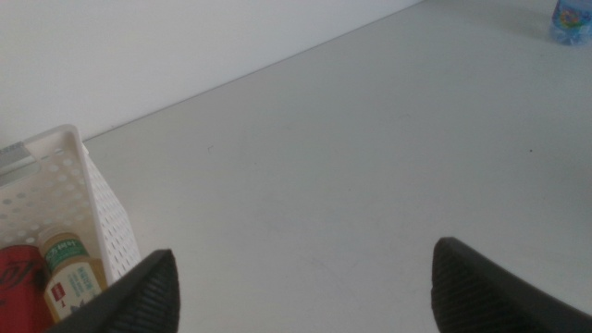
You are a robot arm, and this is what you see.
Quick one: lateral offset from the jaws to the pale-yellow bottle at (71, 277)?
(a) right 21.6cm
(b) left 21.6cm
(b) left 21.6cm

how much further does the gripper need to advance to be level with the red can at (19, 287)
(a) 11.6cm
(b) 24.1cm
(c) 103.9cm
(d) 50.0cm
(b) 24.1cm

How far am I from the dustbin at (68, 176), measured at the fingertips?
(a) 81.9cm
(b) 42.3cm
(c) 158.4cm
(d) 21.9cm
(b) 42.3cm

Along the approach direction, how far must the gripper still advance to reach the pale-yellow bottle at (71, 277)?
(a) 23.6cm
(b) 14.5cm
(a) 23.6cm

